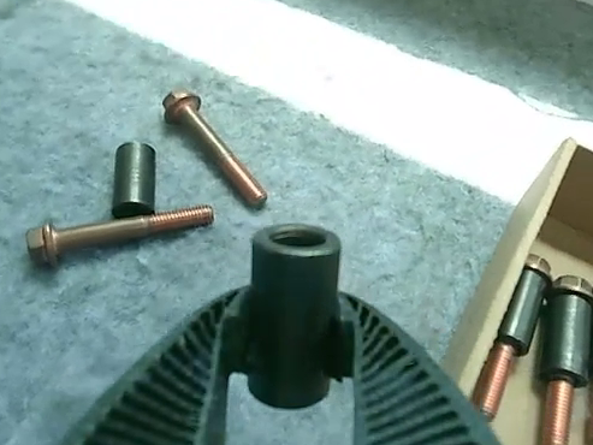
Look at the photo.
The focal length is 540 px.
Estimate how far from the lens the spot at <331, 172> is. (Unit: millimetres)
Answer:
About 276 millimetres.
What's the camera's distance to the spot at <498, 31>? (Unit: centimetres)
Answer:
Estimated at 36 centimetres.
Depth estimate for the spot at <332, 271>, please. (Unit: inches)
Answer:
Around 5 inches.
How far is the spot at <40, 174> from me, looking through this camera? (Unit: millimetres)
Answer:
258 millimetres from the camera.
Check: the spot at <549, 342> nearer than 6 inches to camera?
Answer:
nope
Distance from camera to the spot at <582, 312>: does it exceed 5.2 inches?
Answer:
yep
